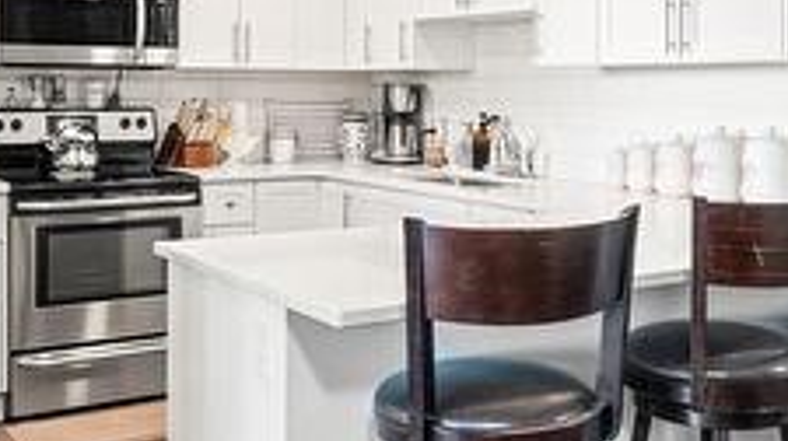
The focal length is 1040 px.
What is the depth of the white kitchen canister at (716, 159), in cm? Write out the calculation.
Endpoints: (717, 127), (716, 200)
Physical span ≈ 23.5 cm
Apparent span = √((717 - 716)² + (200 - 127)²) = 73 px
Depth = focal length · physical span / apparent span = 1040 · 23.5 / 73 = 334.8 cm
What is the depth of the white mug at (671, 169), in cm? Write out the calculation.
Endpoints: (676, 135), (674, 196)
Physical span ≈ 21.0 cm
Apparent span = √((676 - 674)² + (196 - 135)²) = 61 px
Depth = focal length · physical span / apparent span = 1040 · 21.0 / 61 = 358.0 cm
